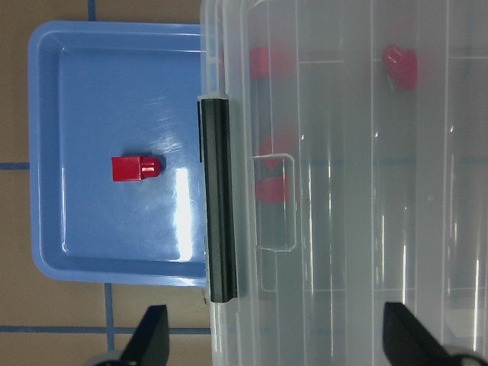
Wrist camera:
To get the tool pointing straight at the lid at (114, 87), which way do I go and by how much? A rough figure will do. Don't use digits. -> Left: one hundred eighty-eight millimetres and up: one hundred fifty millimetres
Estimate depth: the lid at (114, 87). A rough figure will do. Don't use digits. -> Four hundred sixty-five millimetres
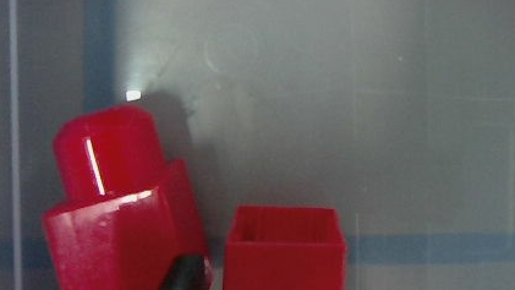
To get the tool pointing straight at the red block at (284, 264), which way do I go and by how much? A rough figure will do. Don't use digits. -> Left: twenty-one millimetres and up: nine millimetres
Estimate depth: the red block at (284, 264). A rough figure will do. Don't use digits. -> One hundred forty-four millimetres
